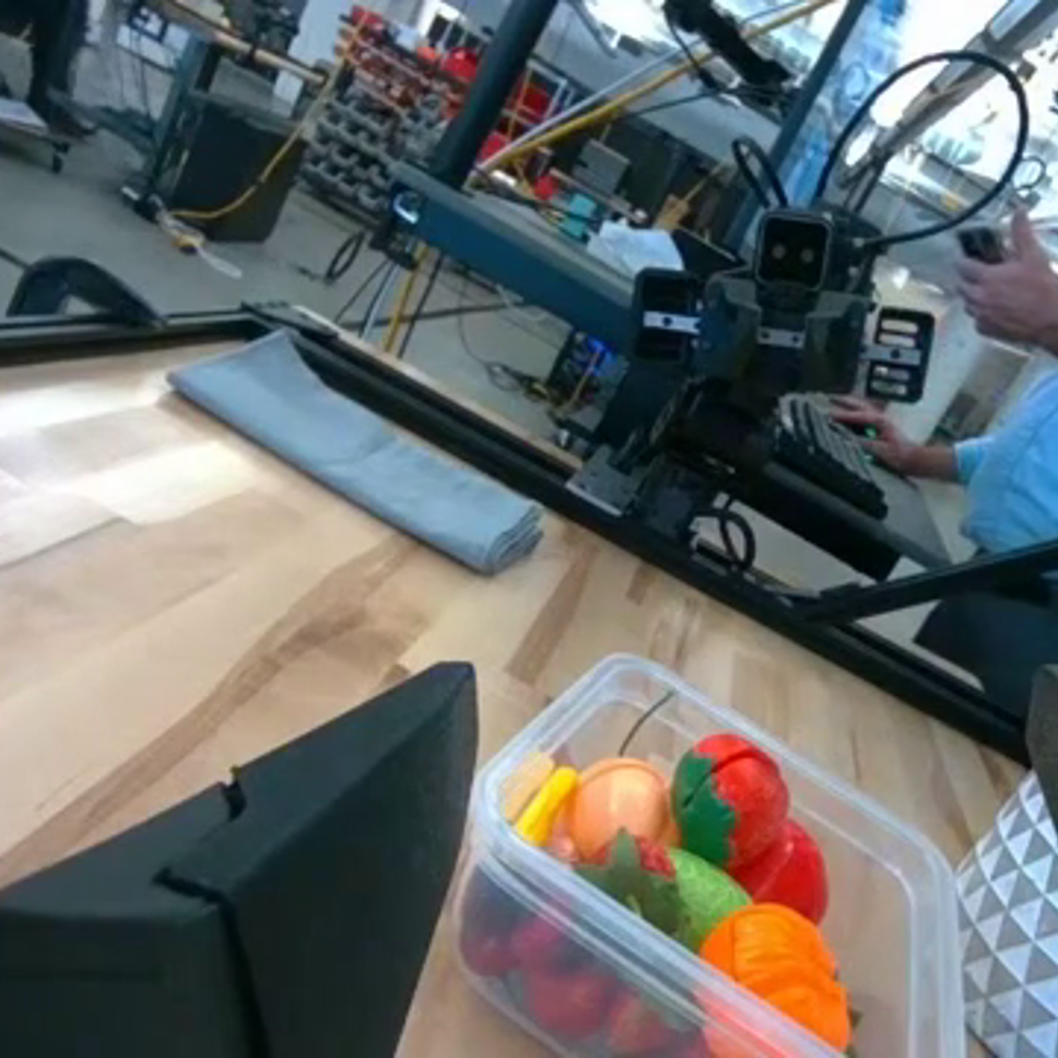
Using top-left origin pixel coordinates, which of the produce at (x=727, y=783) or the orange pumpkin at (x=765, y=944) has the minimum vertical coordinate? the produce
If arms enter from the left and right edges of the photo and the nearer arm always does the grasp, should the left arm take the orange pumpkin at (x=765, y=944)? no
